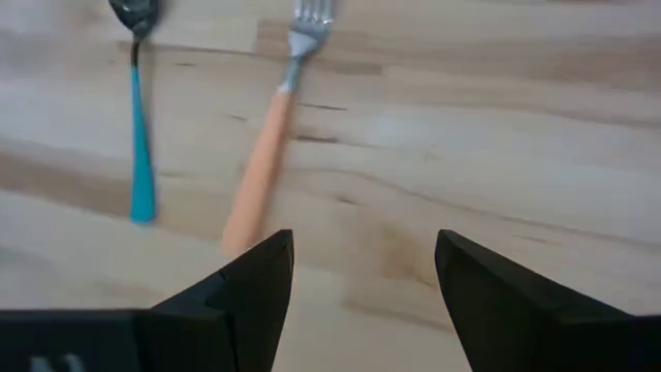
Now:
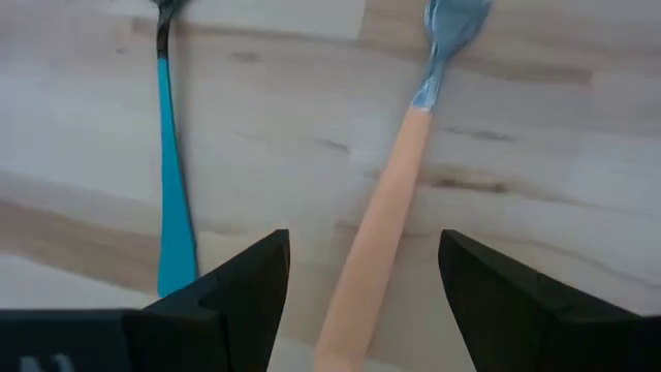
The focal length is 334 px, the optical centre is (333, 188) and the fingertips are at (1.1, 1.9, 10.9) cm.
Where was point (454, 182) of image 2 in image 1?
[309, 137]
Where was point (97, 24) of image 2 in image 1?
[96, 45]
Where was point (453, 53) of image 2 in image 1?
[306, 58]
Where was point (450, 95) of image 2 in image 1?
[304, 84]
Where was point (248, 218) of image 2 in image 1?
[185, 166]
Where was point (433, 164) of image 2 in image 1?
[296, 126]
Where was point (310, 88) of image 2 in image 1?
[224, 82]
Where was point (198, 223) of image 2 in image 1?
[155, 171]
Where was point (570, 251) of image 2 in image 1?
[373, 176]
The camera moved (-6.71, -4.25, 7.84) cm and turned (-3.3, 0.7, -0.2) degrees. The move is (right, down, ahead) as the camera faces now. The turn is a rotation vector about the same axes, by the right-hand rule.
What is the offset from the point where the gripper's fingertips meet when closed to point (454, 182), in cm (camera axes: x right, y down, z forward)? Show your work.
In image 1: (309, 137)
Lens distortion: small
Corrected for the turn = (309, 137) rotated by (3.3, -0.7, 0.2) degrees = (305, 117)
Shift in x = 305 - 454 = -149 px
Pixels from centre = 305 - 333 = -28 px
Depth = (focal length · move right - pixels from centre · move ahead) / shift = (334 · (-6.71) - (-28) · 7.84) / (-149) = (-2241.14 - (-219.52)) / (-149) = -2021.62 / (-149) = 13.6 cm
Right of the camera = (x - centre x) · depth / focal length = (454 - 333) · 13.6 / 334 = 4.9 cm
Down from the camera = (y - centre y) · depth / focal length = (182 - 188) · 13.6 / 334 = -0.2 cm
Offset = (right, down, depth) - fingertips = (4.9, -0.2, 13.6) - (1.1, 1.9, 10.9) = (3.8, -2.1, 2.7) cm
Is that point where the fingertips would close? no
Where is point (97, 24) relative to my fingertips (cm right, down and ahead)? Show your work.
In image 1: (96, 45)
Lens distortion: small, but the point shifts too little to triangulate reliably
Estimated depth ≈ 16.7 cm
Right of the camera ≈ -12.0 cm
Down from the camera ≈ -8.3 cm
Offset = (right, down, depth) - fingertips = (-12.0, -8.3, 16.7) - (1.1, 1.9, 10.9) = (-13.1, -10.2, 5.8) cm
Is that point where the fingertips would close? no
